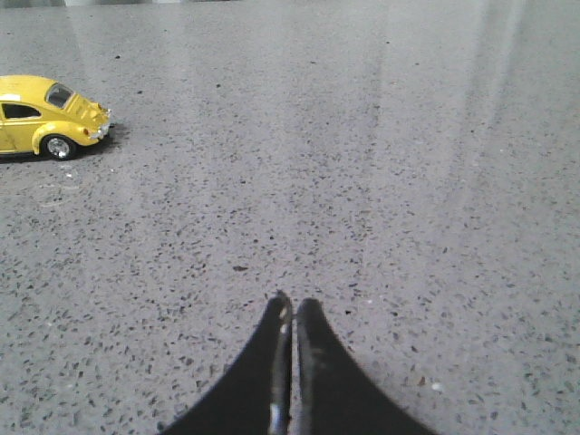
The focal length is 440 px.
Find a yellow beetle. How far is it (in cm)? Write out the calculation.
Pixel: (47, 118)
Edge pixels: (50, 154), (56, 82)
Size in pixels = √((56 - 50)² + (154 - 82)²) = 72 px
Physical size ≈ 4.4 cm
Depth = focal length × physical size / size in pixels = 440 × 4.4 / 72 = 26.9 cm
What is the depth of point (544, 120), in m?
0.29
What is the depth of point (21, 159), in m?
0.27
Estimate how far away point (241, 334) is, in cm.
16.3
